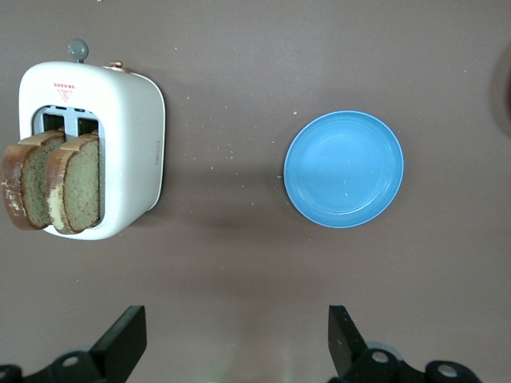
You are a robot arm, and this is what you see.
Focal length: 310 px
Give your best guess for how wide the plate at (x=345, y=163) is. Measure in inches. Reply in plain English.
Width-wise, the plate at (x=345, y=163) comes in at 7.8 in.
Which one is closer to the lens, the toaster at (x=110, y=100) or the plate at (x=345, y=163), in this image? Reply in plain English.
Weighing the toaster at (x=110, y=100) against the plate at (x=345, y=163) for camera distance, the nearer is the toaster.
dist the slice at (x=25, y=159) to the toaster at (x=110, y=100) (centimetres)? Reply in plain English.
The direct distance between the slice at (x=25, y=159) and the toaster at (x=110, y=100) works out to 10.9 cm.
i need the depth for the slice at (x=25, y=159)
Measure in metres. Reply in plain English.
Looking through the camera, the slice at (x=25, y=159) is about 0.315 m away.
